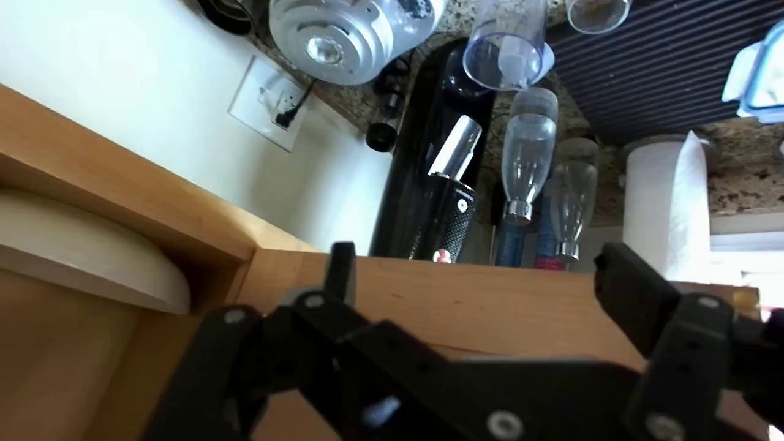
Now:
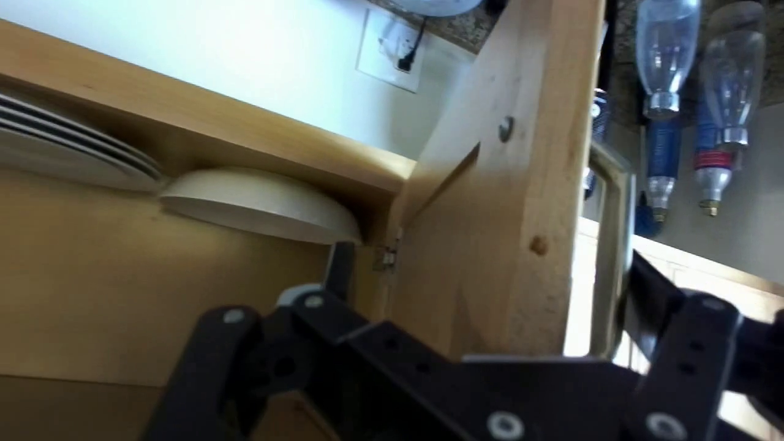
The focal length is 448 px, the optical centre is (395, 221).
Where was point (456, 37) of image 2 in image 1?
[341, 106]
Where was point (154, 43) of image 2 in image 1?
out of view
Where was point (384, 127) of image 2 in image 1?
[247, 182]
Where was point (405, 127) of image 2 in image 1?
[272, 184]
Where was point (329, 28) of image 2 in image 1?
[206, 63]
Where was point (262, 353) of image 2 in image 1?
on the gripper
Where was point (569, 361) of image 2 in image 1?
on the gripper
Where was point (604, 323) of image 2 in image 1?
moved
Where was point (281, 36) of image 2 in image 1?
[144, 56]
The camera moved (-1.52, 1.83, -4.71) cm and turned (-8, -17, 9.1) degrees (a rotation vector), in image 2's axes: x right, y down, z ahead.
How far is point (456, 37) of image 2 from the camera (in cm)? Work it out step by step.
Match in image 1: (341, 106)
Lens distortion: small
Without the rotation = (341, 106) rotated by (8, 17, -9.1) degrees = (451, 36)
Disparity in x = 451 - 456 = -5 px, too small to triangulate
Depth by eye ≈ 93.4 cm
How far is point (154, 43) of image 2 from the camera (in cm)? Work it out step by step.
Match in image 1: out of view, so can't triangulate
Depth by eye ≈ 68.6 cm
